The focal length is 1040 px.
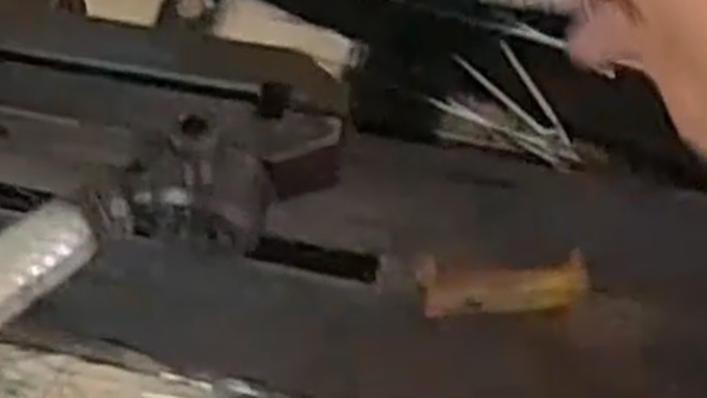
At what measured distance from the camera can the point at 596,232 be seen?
0.386 metres

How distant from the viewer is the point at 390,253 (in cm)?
38.5

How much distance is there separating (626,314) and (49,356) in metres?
0.220

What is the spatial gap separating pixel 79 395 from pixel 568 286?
7.50 inches

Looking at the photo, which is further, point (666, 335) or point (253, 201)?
point (666, 335)

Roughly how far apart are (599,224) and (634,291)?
0.027 meters

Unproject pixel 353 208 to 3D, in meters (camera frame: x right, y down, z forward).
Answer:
(0.000, 0.004, 0.392)

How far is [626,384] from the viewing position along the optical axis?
0.376 m

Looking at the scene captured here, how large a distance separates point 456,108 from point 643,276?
0.357 feet

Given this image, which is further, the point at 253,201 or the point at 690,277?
the point at 690,277

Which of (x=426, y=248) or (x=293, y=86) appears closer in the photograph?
(x=293, y=86)

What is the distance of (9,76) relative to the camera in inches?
10.89

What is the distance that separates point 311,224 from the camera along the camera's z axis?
386 mm

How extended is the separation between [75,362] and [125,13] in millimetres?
169

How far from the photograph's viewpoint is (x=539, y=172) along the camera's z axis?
399 mm

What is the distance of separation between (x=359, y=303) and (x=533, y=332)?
0.063 metres

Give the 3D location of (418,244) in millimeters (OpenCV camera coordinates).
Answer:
(23, 16, 387)

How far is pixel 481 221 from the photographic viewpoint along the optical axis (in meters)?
0.391

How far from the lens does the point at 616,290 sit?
0.380 m

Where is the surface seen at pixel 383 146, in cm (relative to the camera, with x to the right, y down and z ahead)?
(1.1, -2.0, 40.8)

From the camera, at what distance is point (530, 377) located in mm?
378
